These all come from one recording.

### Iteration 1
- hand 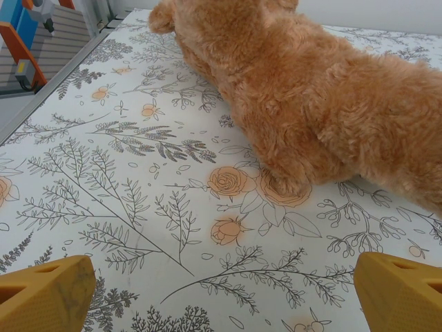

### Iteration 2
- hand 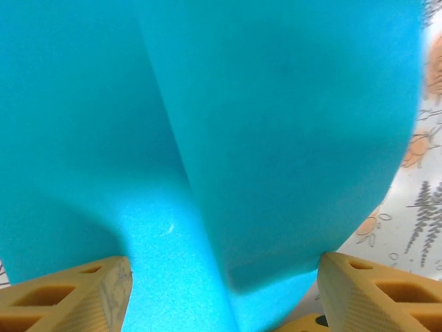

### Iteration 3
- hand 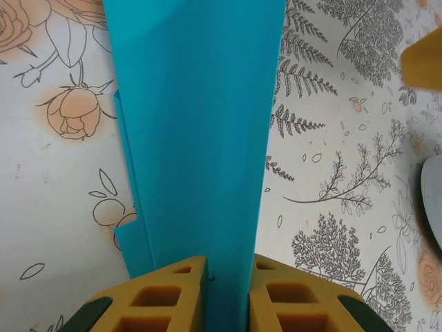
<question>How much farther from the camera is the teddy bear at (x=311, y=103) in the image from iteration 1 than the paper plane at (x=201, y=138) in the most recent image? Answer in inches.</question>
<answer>1.7 inches.</answer>
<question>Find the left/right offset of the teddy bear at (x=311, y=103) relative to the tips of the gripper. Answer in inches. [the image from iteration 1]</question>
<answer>1.7 inches to the right.</answer>
